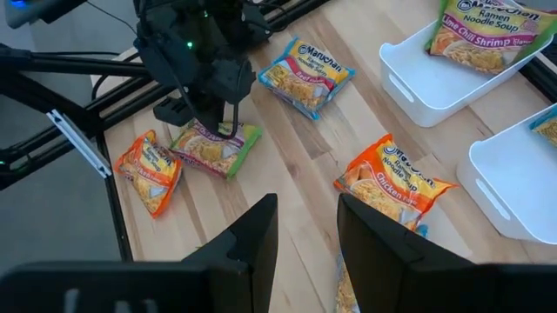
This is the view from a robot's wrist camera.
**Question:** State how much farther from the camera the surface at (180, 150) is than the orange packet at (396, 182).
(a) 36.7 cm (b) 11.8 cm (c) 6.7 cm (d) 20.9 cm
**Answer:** (b)

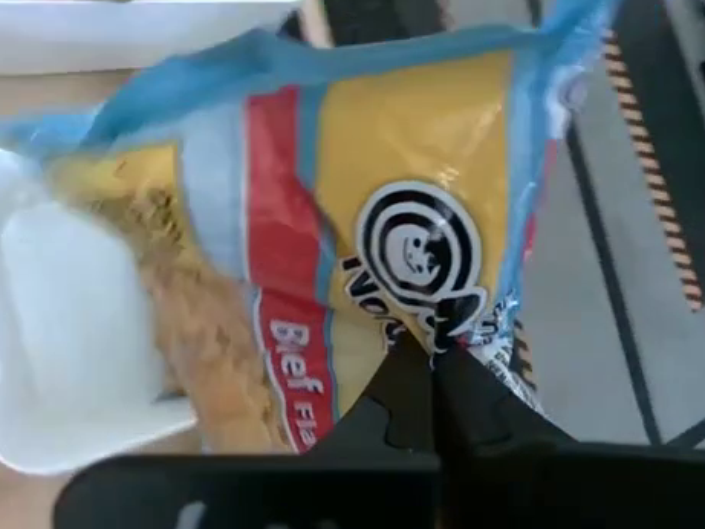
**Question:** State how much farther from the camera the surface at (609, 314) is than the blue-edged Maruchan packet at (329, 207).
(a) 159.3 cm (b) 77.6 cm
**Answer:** (a)

